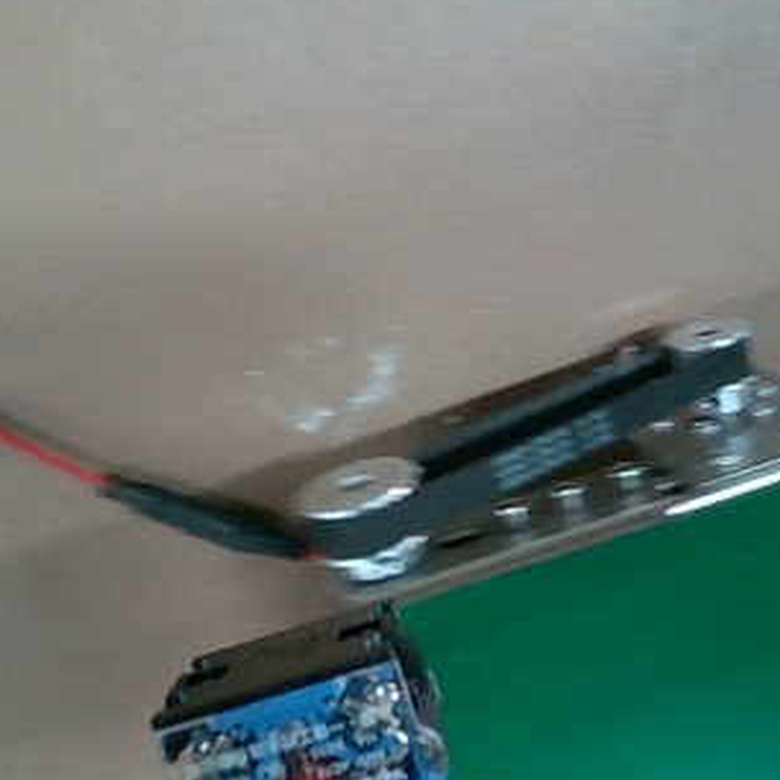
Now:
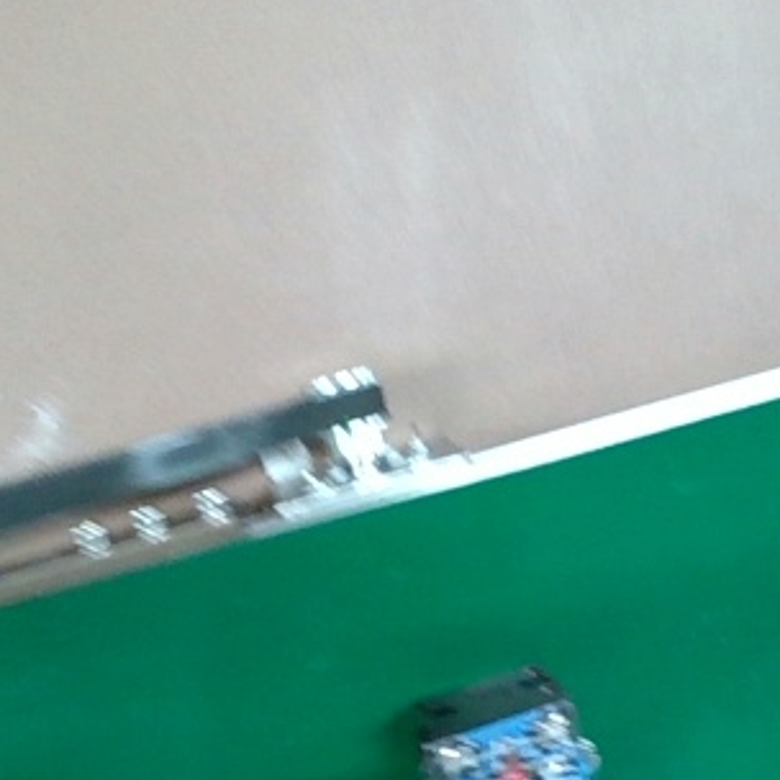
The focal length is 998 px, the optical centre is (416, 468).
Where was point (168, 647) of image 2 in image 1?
[588, 616]
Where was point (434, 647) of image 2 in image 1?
out of view
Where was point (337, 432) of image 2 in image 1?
[708, 394]
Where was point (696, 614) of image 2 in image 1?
out of view
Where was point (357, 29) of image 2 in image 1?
out of view
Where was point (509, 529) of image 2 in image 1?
out of view
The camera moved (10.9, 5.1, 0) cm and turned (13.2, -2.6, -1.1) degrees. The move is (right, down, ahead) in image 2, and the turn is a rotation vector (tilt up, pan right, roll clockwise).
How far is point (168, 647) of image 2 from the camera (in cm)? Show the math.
Same point in image 1: (588, 616)
Lens distortion: small
Without the rotation = (588, 616) rotated by (-13.2, 2.6, 1.1) degrees = (643, 871)
Parallax in x = 643 − 168 = 475 px
Pixels from centre = 643 − 416 = 227 px
Depth = (focal length × move right − pixels from centre × move ahead) / parallax = (998 × 10.9 − 227 × 0) / 475 = (10878.2 − 0) / 475 = 10878.2 / 475 = 22.9 cm
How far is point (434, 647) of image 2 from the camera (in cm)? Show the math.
Same point in image 1: out of view, so can't triangulate
Estimated depth ≈ 23.4 cm
